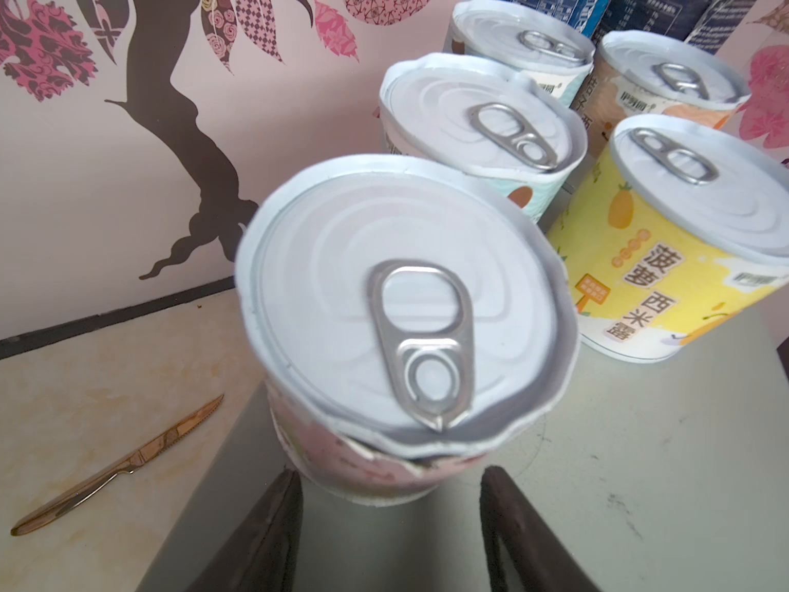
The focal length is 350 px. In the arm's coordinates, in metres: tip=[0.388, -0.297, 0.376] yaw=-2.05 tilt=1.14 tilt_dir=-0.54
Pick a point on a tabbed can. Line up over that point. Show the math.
Tabbed can: pixel (688, 227)
Where the gripper would land: (384, 492)
Gap right in the picture ≈ 0.086 m
Gap up in the picture ≈ 0.059 m
Picture right, in the arm's axes = (cos(yaw), sin(yaw)) = (cos(-2.05), sin(-2.05)) = (-0.461, -0.887)
Picture up, in the arm's axes = (-sin(yaw), cos(yaw)) = (0.887, -0.461)
Move = gap right × picture right + gap up × picture up = 0.086 × (-0.461, -0.887) + 0.059 × (0.887, -0.461) = (0.013, -0.103) m
Target = tip + move = (0.388, -0.297) + (0.013, -0.103) = (0.401, -0.400) m
Distance to move = √(0.013² + (-0.103)²) = 0.104 m
Lined up already (within 0.02 m)? 0.104 ≥ 0.02, so no
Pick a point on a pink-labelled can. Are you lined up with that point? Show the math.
Pink-labelled can: pixel (411, 317)
Where the gripper would land: (384, 492)
Gap right in the picture ≈ -0.001 m
Gap up in the picture ≈ 0.022 m
Picture right, in the arm's axes = (cos(yaw), sin(yaw)) = (cos(-2.05), sin(-2.05)) = (-0.461, -0.887)
Picture up, in the arm's axes = (-sin(yaw), cos(yaw)) = (0.887, -0.461)
Move = gap right × picture right + gap up × picture up = -0.001 × (-0.461, -0.887) + 0.022 × (0.887, -0.461) = (0.020, -0.009) m
Target = tip + move = (0.388, -0.297) + (0.020, -0.009) = (0.408, -0.306) m
Distance to move = √(0.020² + (-0.009)²) = 0.022 m
Lined up (within 0.02 m)? 0.022 ≥ 0.02, so no
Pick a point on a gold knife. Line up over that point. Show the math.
Gold knife: pixel (130, 463)
Where the gripper would land: (384, 492)
Gap right in the picture ≈ -0.247 m
Gap up in the picture ≈ 0.086 m
Picture right, in the arm's axes = (cos(yaw), sin(yaw)) = (cos(-2.05), sin(-2.05)) = (-0.461, -0.887)
Picture up, in the arm's axes = (-sin(yaw), cos(yaw)) = (0.887, -0.461)
Move = gap right × picture right + gap up × picture up = -0.247 × (-0.461, -0.887) + 0.086 × (0.887, -0.461) = (0.190, 0.179) m
Target = tip + move = (0.388, -0.297) + (0.190, 0.179) = (0.578, -0.118) m
Distance to move = √(0.190² + 0.179²) = 0.261 m
Lined up already (within 0.02 m)? 0.261 ≥ 0.02, so no
